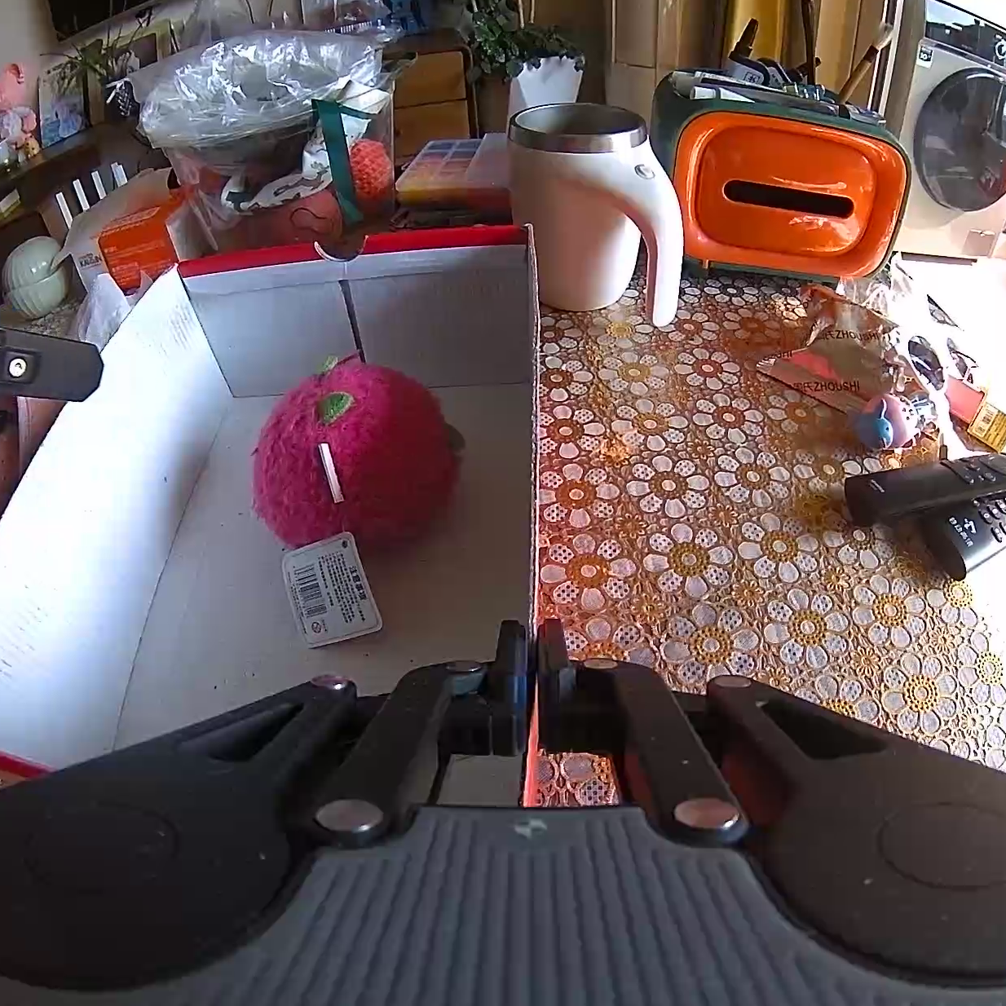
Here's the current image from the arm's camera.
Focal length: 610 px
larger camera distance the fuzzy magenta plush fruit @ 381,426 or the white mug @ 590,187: The white mug.
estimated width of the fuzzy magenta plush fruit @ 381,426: 9.1 cm.
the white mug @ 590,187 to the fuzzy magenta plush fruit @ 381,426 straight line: 19.1 cm.
